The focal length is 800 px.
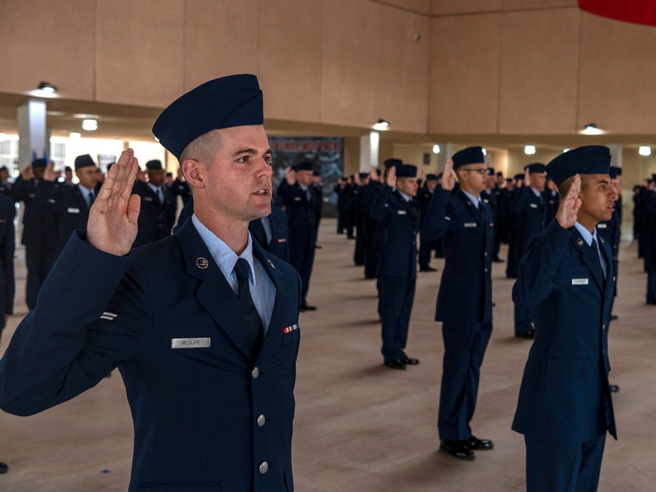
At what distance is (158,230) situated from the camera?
9518 millimetres

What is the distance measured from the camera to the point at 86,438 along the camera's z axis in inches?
196

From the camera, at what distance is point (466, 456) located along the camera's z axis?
15.8 ft

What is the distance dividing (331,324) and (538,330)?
6035 millimetres

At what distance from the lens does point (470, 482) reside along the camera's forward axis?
175 inches

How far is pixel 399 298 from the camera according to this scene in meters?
7.47

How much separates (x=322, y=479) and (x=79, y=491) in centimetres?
128

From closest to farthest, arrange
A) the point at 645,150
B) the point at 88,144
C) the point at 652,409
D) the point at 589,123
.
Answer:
the point at 652,409 → the point at 589,123 → the point at 645,150 → the point at 88,144

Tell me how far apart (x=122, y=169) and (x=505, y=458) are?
3.94 metres

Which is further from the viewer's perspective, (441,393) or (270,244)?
(270,244)

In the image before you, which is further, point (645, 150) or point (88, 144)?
point (88, 144)

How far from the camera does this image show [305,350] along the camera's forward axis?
25.7 feet

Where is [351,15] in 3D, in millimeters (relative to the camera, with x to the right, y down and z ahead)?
(602, -5845, 20343)

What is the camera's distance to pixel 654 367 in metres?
7.45

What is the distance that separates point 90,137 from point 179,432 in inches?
1150

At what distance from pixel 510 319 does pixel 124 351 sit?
8875mm

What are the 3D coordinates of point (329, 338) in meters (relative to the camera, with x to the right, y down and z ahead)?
(0.02, 0.98, 8.48)

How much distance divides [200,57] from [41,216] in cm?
936

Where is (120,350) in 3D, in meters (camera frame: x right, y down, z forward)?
(-0.39, 0.20, 1.52)

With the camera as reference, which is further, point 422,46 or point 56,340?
point 422,46

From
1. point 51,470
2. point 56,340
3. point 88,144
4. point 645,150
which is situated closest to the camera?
point 56,340

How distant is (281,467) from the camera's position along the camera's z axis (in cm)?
169

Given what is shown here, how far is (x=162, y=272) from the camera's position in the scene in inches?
63.1
